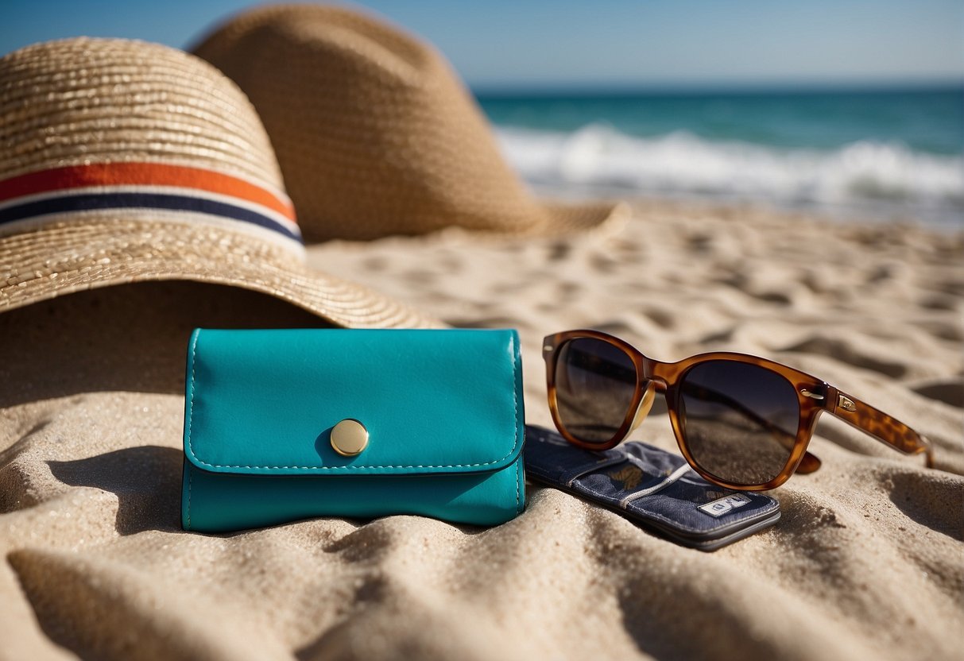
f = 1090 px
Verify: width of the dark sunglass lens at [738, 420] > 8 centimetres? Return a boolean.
False

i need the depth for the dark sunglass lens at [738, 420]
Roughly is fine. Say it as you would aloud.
Forty-eight centimetres.

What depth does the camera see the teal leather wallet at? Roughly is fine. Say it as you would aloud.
Forty-two centimetres.

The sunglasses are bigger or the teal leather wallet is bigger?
The sunglasses.

